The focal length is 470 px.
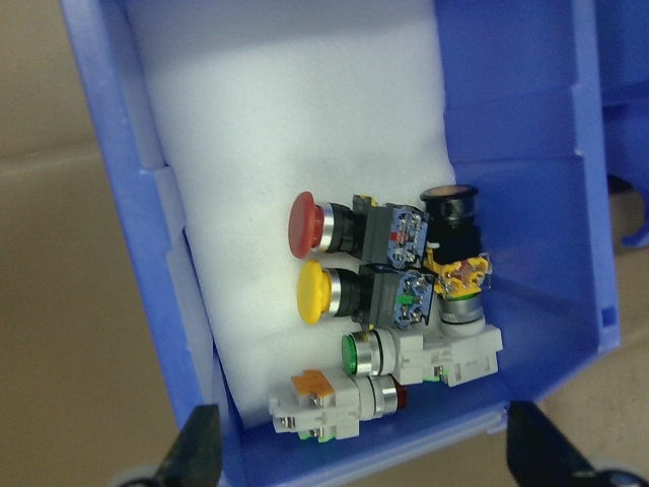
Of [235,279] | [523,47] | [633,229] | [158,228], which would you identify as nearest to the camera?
[158,228]

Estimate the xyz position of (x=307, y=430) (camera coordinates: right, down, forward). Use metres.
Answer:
(-0.012, 0.110, 0.274)

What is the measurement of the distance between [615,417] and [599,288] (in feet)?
0.845

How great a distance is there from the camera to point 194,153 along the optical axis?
0.276m

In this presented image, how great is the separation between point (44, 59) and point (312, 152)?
0.516 ft

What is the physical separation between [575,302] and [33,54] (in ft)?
1.044

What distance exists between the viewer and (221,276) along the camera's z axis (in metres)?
0.289

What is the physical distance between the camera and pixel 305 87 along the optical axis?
11.36 inches

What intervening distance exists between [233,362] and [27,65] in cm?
20.7

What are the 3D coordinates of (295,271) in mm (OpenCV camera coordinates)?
(-21, 18, 300)

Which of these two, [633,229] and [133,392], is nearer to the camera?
[133,392]

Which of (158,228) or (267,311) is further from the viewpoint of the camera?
(267,311)

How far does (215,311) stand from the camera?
29.1 cm

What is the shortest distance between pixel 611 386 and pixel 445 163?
264mm

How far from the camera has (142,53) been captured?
262 millimetres

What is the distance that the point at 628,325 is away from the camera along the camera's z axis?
1.332 feet

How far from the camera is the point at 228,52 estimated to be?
27.3cm

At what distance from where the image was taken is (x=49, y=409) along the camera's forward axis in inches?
11.20

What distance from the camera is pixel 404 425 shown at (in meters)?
0.288

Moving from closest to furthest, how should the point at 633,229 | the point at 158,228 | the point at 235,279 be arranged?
the point at 158,228 < the point at 235,279 < the point at 633,229

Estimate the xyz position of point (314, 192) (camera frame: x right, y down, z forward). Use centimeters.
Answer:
(-0.9, -3.2, 29.9)

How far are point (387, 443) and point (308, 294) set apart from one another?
0.099m

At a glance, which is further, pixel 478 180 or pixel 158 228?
pixel 478 180
